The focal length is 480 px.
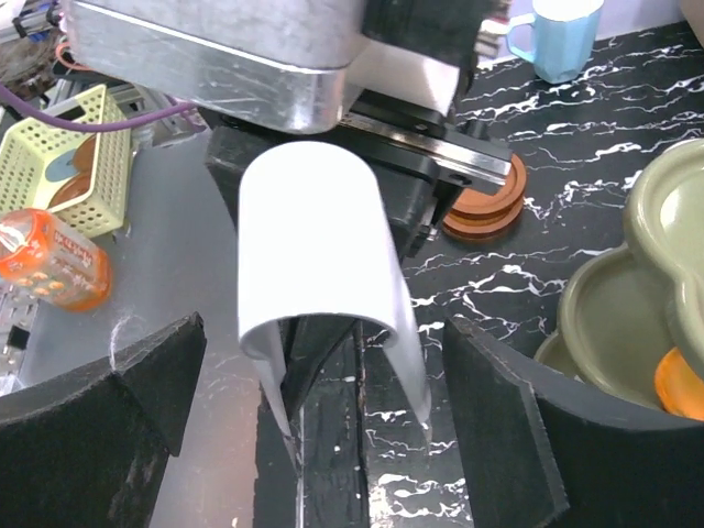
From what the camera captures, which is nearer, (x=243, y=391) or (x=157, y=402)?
(x=157, y=402)

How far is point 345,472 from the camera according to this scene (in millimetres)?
500

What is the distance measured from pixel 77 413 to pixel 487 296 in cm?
52.0

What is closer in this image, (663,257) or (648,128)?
(663,257)

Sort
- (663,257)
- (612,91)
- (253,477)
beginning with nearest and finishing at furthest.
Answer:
(663,257), (253,477), (612,91)

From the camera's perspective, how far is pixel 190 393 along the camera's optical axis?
135 millimetres

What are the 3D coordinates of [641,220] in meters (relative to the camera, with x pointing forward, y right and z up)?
(0.286, 0.173, 0.026)

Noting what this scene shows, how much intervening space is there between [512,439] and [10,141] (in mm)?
1043

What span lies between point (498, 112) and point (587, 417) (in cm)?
68.4

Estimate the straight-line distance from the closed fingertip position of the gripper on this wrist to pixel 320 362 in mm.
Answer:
29

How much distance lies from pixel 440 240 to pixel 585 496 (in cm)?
55.3

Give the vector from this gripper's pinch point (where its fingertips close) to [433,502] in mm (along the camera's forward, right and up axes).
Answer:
(318, 91, -216)

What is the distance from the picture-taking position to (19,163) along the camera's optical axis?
0.860 meters

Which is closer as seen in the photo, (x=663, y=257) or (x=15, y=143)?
(x=663, y=257)

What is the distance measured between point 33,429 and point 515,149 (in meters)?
0.662

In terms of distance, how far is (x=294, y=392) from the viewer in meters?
0.181

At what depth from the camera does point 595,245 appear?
55.3 centimetres

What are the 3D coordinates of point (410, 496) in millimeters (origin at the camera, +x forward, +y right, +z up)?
(474, 59, -233)

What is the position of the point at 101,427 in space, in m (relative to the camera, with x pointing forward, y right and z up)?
(0.084, -0.045, -0.029)

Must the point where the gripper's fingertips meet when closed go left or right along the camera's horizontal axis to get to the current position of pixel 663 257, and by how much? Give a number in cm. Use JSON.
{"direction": "right", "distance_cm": 18.7}

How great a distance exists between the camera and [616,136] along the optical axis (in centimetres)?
61.7

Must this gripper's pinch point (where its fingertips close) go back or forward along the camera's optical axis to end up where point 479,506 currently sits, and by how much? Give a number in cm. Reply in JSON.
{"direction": "back", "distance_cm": 4.0}

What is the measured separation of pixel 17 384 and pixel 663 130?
94.5 centimetres

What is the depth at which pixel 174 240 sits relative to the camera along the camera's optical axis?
72.6 centimetres

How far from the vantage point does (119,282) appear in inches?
28.13

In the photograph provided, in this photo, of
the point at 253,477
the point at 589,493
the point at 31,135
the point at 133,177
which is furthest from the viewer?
the point at 31,135

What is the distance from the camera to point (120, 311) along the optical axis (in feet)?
2.249
